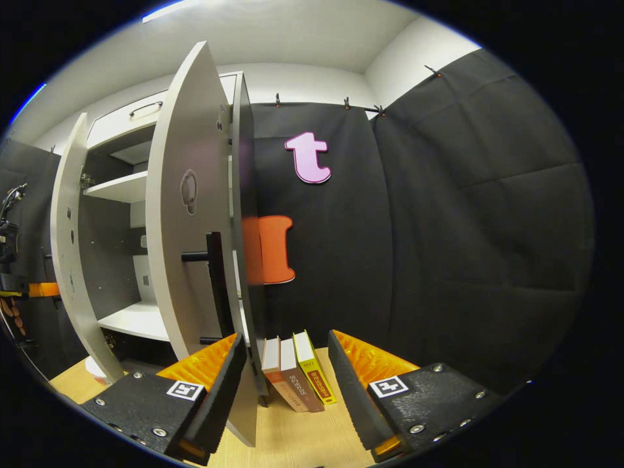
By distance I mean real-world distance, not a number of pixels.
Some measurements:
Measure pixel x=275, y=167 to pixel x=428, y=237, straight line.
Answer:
My estimate is 66.9 cm.
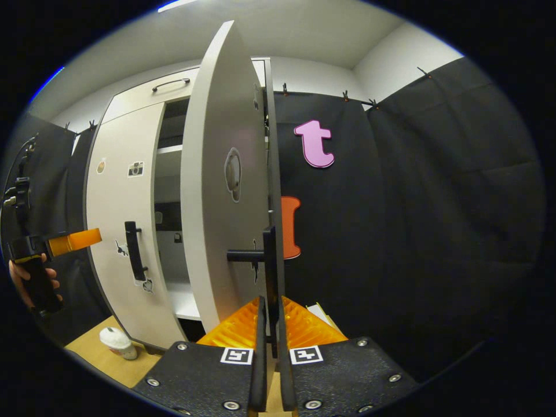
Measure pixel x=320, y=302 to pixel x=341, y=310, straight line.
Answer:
My estimate is 12.7 cm.
